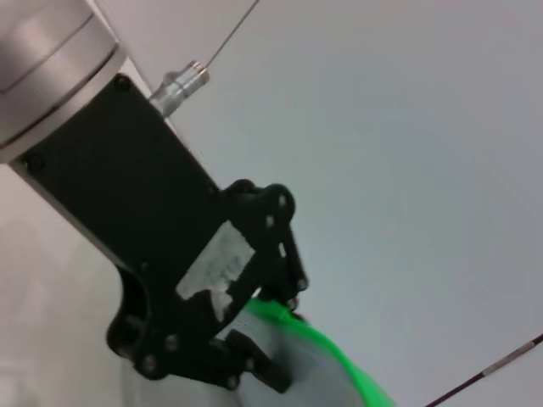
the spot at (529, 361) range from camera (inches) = 15.0
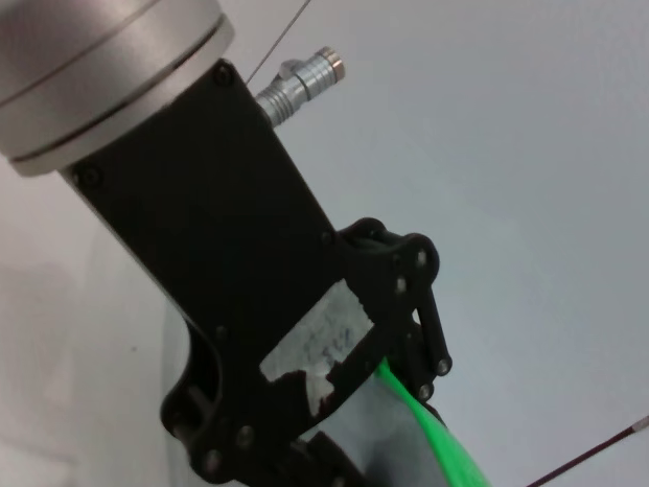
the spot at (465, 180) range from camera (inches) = 18.0
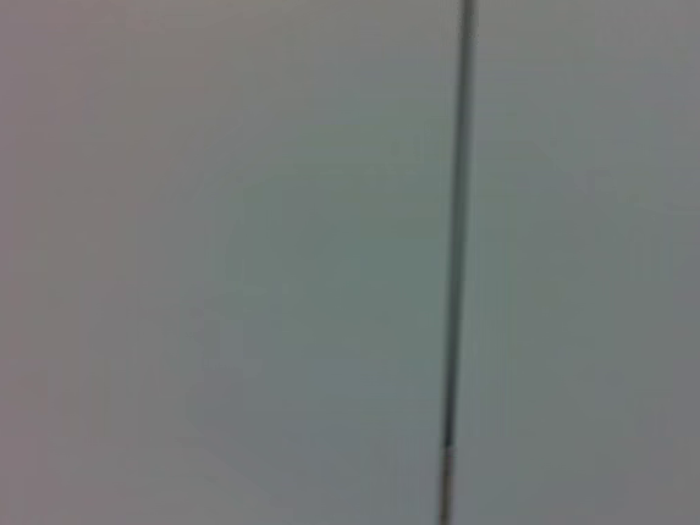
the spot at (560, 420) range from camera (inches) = 12.4
